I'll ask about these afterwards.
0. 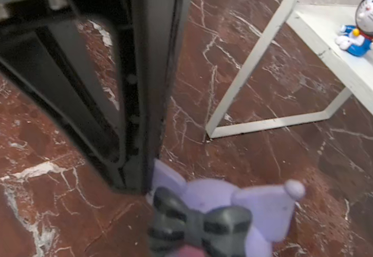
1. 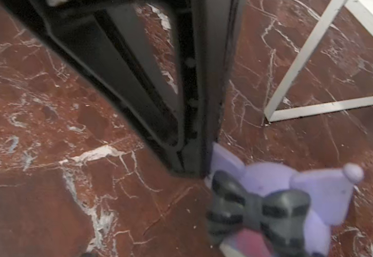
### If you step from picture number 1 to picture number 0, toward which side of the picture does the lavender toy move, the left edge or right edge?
left edge

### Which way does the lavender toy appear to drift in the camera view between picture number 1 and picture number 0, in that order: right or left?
left

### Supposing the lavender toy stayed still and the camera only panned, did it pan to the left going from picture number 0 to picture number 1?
yes

